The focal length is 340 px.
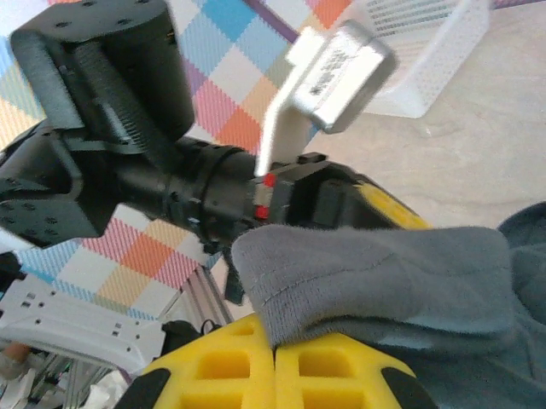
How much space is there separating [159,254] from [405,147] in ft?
1.83

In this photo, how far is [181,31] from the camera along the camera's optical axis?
631 millimetres

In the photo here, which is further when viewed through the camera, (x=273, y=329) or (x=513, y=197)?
(x=513, y=197)

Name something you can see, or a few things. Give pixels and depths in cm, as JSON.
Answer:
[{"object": "t-shirt", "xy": [384, 273], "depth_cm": 9.0}]

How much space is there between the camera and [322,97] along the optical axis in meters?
0.14

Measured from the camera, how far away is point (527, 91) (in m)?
0.43

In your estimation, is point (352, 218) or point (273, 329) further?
point (352, 218)

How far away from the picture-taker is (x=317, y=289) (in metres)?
0.08

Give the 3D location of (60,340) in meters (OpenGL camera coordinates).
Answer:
(-0.239, -0.155, -0.382)

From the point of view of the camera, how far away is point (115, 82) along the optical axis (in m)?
0.14

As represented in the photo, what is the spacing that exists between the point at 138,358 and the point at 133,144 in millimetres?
357

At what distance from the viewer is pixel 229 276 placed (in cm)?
15.5

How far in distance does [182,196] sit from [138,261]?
0.63 m

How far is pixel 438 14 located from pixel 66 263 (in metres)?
0.87

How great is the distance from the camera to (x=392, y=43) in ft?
2.35

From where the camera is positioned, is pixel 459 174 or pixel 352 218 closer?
pixel 352 218

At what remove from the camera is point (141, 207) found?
0.651 ft

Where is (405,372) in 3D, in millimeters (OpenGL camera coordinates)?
(25, -31, -61)
